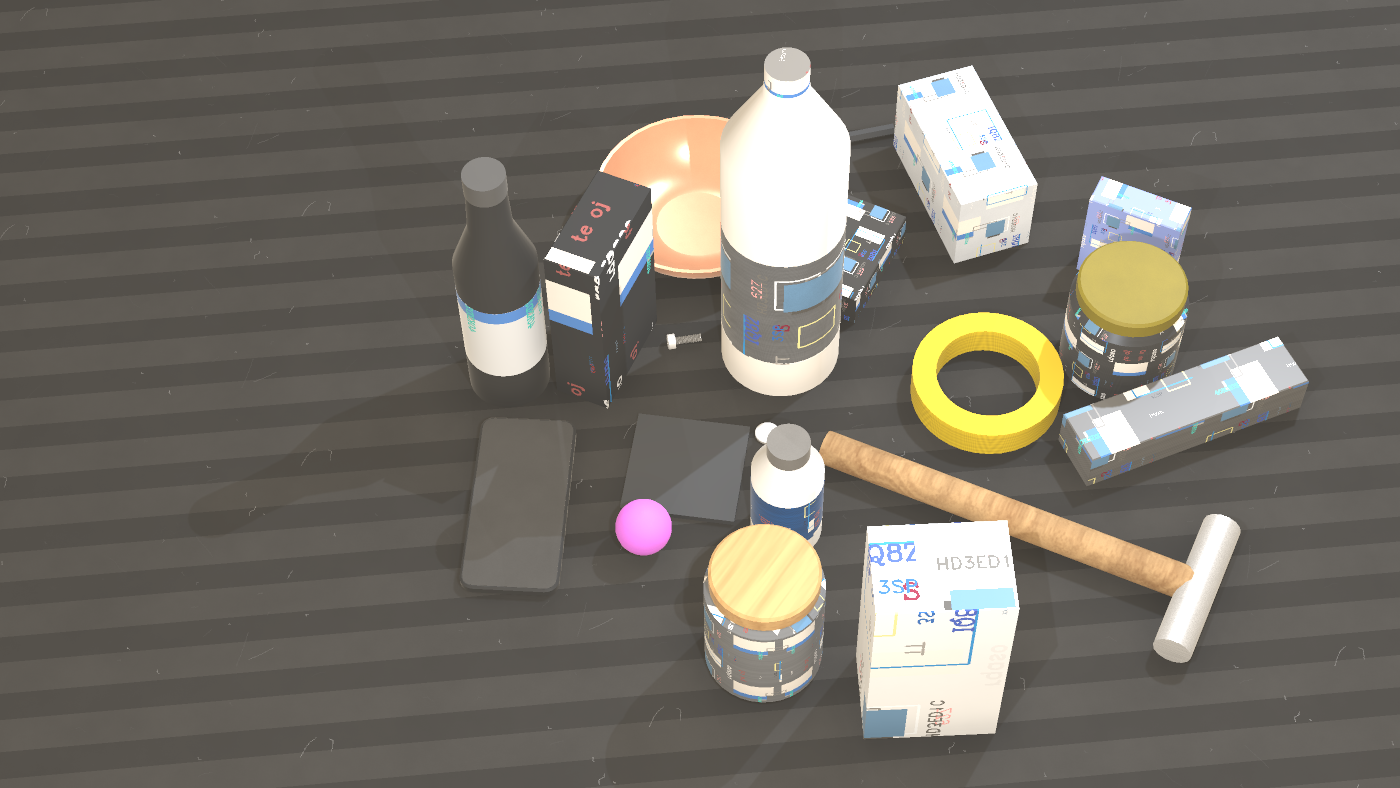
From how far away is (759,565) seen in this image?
1.559 meters

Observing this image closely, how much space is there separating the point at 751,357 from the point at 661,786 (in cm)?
33.1

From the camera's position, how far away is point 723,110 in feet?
6.344

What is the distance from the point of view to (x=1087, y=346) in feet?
5.654

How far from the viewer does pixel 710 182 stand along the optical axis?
188.4cm

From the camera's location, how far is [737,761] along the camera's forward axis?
5.254 feet

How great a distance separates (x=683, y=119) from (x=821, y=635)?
0.474 meters

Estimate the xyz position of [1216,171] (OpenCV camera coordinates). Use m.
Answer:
(0.408, -0.176, 1.891)

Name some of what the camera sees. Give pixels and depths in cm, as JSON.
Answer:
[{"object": "ball", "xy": [643, 527], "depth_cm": 166.5}]

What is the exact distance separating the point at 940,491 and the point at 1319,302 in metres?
0.352

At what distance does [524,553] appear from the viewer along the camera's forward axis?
1687mm

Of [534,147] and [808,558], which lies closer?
[808,558]

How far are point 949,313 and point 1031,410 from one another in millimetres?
120

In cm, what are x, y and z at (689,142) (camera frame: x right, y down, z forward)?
(-0.8, -19.8, 188.3)

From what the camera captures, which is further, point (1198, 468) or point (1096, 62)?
point (1096, 62)

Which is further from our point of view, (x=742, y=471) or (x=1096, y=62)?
(x=1096, y=62)

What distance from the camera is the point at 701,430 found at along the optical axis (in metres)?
1.749

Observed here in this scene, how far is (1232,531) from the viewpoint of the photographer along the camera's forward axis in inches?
65.83
